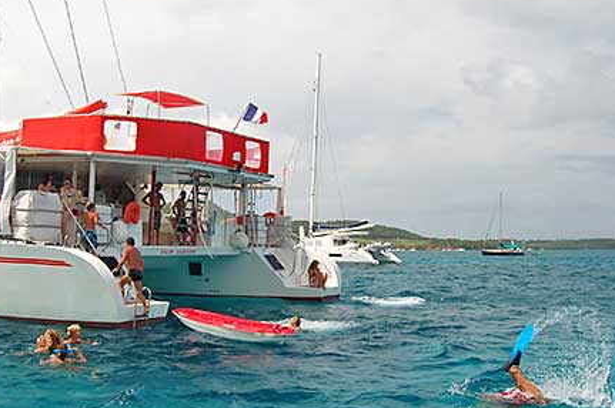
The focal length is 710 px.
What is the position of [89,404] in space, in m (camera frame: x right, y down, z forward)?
(-2.83, 2.60, 9.09)

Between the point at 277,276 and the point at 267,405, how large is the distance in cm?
1207

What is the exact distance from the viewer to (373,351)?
1380 centimetres

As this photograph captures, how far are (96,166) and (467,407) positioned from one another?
12.9 meters

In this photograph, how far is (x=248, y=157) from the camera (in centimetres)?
2092

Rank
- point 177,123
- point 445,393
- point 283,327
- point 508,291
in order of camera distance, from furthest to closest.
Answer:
1. point 508,291
2. point 177,123
3. point 283,327
4. point 445,393

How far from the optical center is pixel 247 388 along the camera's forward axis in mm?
10319

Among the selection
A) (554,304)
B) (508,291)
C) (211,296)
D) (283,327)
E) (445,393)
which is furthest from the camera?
(508,291)

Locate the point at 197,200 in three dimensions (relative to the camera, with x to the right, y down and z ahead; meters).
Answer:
(-3.14, -0.10, 20.13)

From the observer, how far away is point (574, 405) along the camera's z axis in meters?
9.76

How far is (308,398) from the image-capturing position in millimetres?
9848

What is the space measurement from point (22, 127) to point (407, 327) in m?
10.7

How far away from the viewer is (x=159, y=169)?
1885 cm

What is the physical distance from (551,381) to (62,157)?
12.1 meters

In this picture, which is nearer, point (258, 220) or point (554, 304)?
point (258, 220)

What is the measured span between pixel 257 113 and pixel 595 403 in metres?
13.7

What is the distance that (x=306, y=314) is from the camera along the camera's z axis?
19037mm

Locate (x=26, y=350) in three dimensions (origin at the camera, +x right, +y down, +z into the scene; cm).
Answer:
(-487, 254, 1207)

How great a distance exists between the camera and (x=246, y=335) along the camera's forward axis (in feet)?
47.1

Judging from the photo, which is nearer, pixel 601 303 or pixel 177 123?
pixel 177 123

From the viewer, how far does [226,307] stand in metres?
19.9

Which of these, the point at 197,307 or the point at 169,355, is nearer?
the point at 169,355

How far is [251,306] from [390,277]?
2353cm
